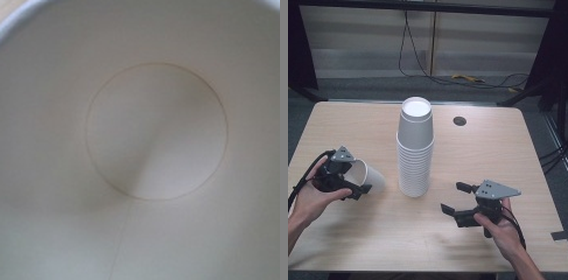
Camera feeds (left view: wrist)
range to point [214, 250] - 9 cm
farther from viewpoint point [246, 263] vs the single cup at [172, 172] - The single cup at [172, 172]
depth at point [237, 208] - 9 cm
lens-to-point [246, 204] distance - 9 cm
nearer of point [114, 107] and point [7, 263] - Point [7, 263]
